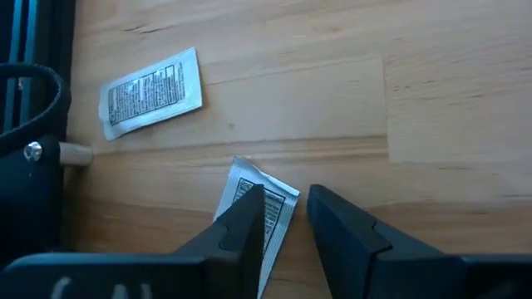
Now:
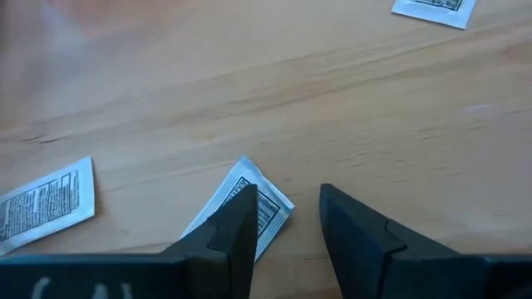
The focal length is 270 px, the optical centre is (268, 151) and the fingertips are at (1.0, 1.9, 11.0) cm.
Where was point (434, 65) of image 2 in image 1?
out of view
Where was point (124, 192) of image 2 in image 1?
[231, 86]
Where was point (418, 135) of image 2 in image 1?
out of view
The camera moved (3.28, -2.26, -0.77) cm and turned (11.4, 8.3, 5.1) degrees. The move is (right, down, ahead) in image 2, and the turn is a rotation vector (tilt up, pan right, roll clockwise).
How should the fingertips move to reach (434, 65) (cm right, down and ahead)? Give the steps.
Match in image 1: out of view, so can't triangulate
Depth by eye ≈ 10.4 cm
Right of the camera = (x - centre x) * depth / focal length = (434 - 268) * 10.4 / 270 = 6.4 cm
Down from the camera = (y - centre y) * depth / focal length = (65 - 151) * 10.4 / 270 = -3.3 cm
From the fingertips = (right, down, depth) - fingertips = (6.4, -3.3, 10.4) - (1.0, 1.9, 11.0) = (5.4, -5.2, -0.6) cm
Would closing now pinch that exact spot? no
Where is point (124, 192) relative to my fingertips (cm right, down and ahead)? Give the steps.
Match in image 1: (231, 86)
Lens distortion: small
Corrected for the turn = (231, 86) rotated by (-11.4, -8.3, -5.1) degrees = (188, 145)
Shift in x = 188 - 124 = 64 px
Pixels from centre = 188 - 268 = -80 px
Depth = (focal length * move right - pixels from centre * move ahead) / shift = (270 * 3.28 - (-80) * (-0.77)) / 64 = (885.6 - 61.6) / 64 = 824 / 64 = 12.9 cm
Right of the camera = (x - centre x) * depth / focal length = (124 - 268) * 12.9 / 270 = -6.9 cm
Down from the camera = (y - centre y) * depth / focal length = (192 - 151) * 12.9 / 270 = 2.0 cm
From the fingertips = (right, down, depth) - fingertips = (-6.9, 2.0, 12.9) - (1.0, 1.9, 11.0) = (-7.9, 0.1, 1.9) cm
Would closing now pinch that exact spot? no
